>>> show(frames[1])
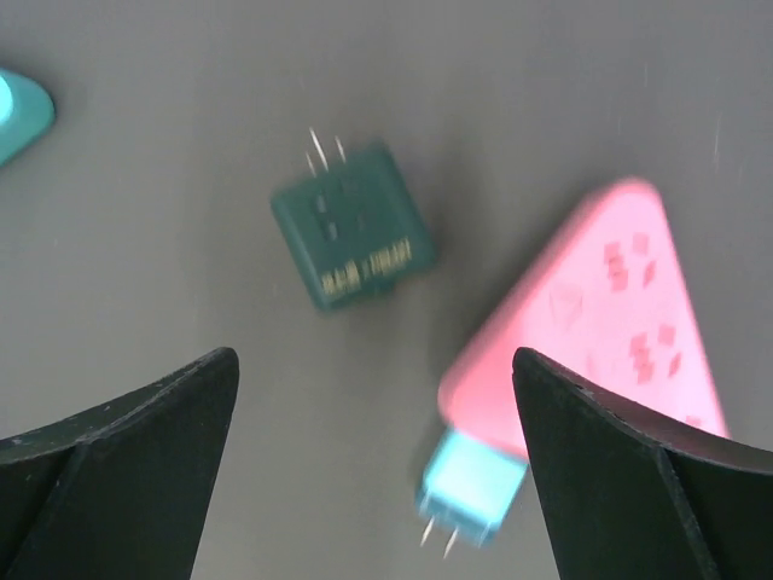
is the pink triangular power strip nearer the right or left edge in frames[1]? right
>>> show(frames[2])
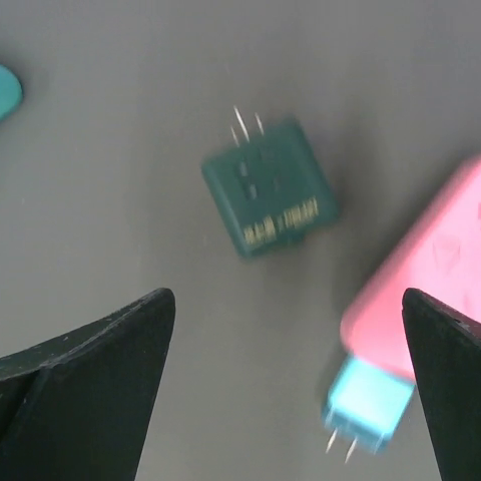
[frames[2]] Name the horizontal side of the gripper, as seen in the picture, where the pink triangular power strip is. right
